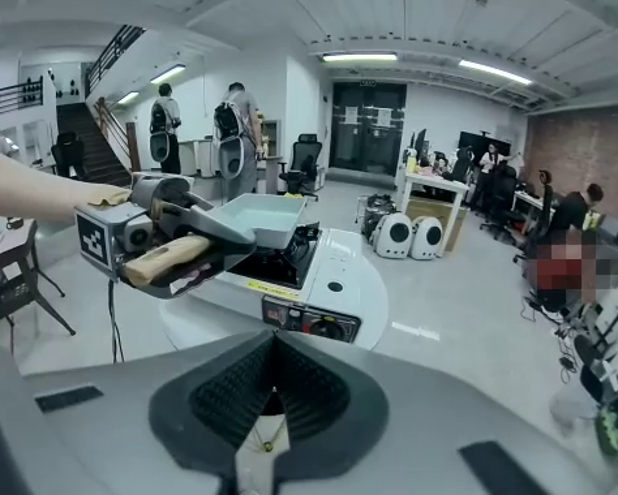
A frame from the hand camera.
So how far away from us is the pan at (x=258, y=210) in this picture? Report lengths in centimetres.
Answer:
43.6 centimetres
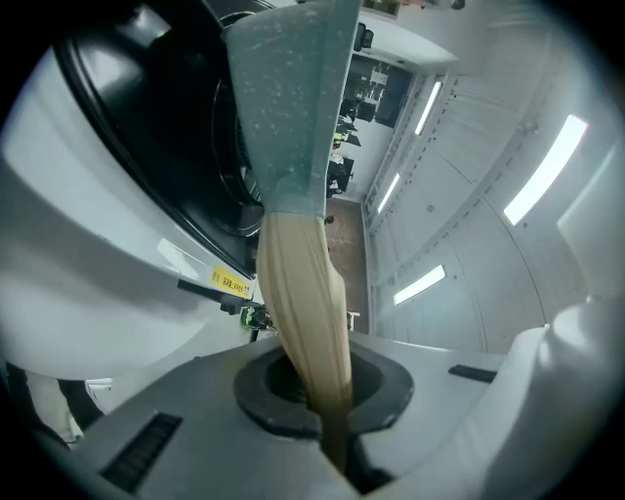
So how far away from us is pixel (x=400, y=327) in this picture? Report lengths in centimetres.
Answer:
245.0 centimetres
